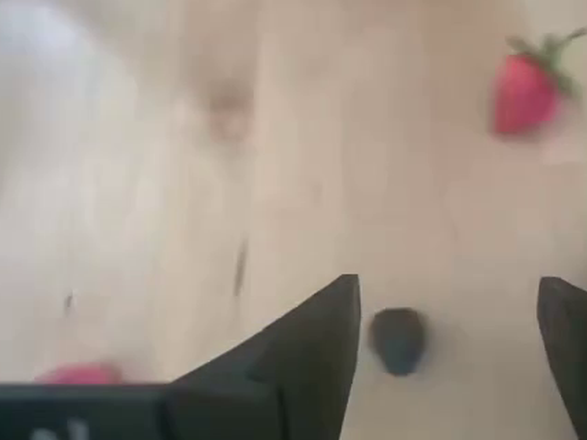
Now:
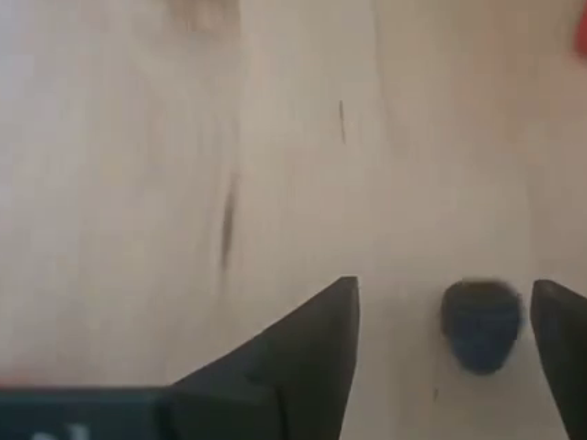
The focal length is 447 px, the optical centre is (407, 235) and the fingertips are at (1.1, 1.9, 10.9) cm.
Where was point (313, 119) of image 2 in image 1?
[298, 191]
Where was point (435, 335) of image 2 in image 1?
[364, 349]
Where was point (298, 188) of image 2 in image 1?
[286, 239]
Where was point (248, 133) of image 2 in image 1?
[256, 202]
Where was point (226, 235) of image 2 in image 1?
[239, 274]
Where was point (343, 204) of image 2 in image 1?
[315, 251]
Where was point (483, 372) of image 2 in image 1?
[400, 376]
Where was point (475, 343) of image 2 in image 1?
[392, 354]
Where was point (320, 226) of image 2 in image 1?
[299, 266]
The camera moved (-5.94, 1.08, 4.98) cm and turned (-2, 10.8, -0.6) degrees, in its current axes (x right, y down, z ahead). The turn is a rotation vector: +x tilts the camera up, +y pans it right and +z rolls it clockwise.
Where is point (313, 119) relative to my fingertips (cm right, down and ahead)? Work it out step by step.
Match in image 1: (298, 191)
Lens distortion: small
With the camera's turn undone = (298, 191) rotated by (2, -10.8, 0.6) degrees = (203, 170)
Parallax in x = 203 - 313 = -110 px
Pixels from centre = 203 - 407 = -204 px
Depth = (focal length · move right - pixels from centre · move ahead) / parallax = (447 · (-5.94) - (-204) · 4.98) / (-110) = (-2655.18 - (-1015.92)) / (-110) = -1639.26 / (-110) = 14.9 cm
Right of the camera = (x - centre x) · depth / focal length = (313 - 407) · 14.9 / 447 = -3.1 cm
Down from the camera = (y - centre y) · depth / focal length = (119 - 235) · 14.9 / 447 = -3.9 cm
Offset = (right, down, depth) - fingertips = (-3.1, -3.9, 14.9) - (1.1, 1.9, 10.9) = (-4.2, -5.8, 4.0) cm
Is that point where the fingertips would close? no
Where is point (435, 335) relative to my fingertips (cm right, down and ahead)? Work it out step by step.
Match in image 1: (364, 349)
Lens distortion: small
With the camera's turn undone = (364, 349) rotated by (2, -10.8, 0.6) degrees = (276, 335)
Parallax in x = 276 - 435 = -159 px
Pixels from centre = 276 - 407 = -131 px
Depth = (focal length · move right - pixels from centre · move ahead) / parallax = (447 · (-5.94) - (-131) · 4.98) / (-159) = (-2655.18 - (-652.38)) / (-159) = -2002.8 / (-159) = 12.6 cm
Right of the camera = (x - centre x) · depth / focal length = (435 - 407) · 12.6 / 447 = 0.8 cm
Down from the camera = (y - centre y) · depth / focal length = (335 - 235) · 12.6 / 447 = 2.8 cm
Offset = (right, down, depth) - fingertips = (0.8, 2.8, 12.6) - (1.1, 1.9, 10.9) = (-0.3, 0.9, 1.7) cm
Is that point where the fingertips would close? maybe
